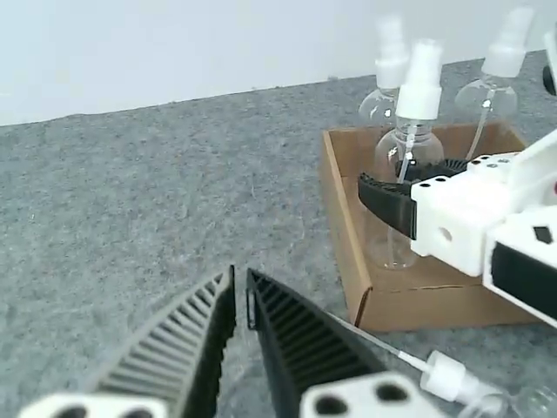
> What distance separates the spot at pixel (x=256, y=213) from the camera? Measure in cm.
37.5
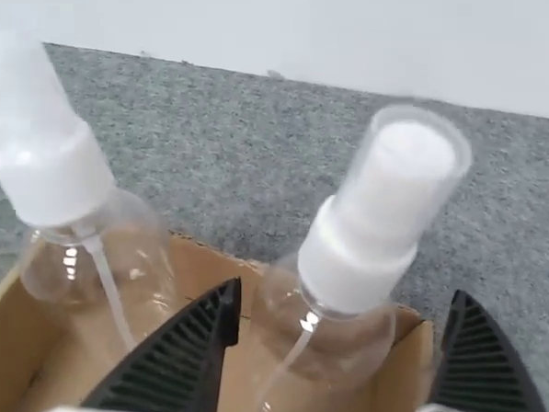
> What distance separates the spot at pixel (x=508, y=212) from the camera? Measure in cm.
26.0
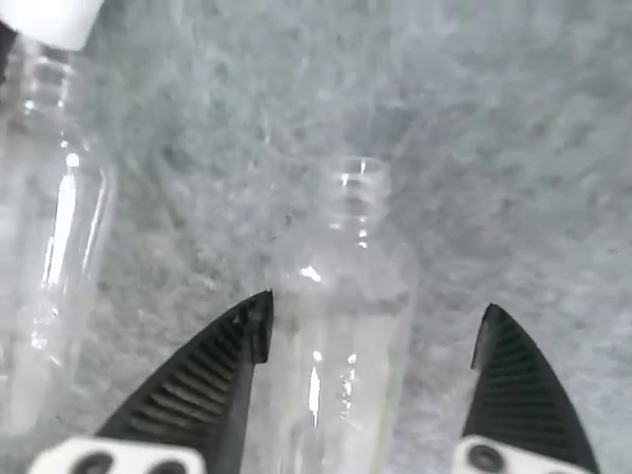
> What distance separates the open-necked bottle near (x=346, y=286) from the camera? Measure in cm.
13.8
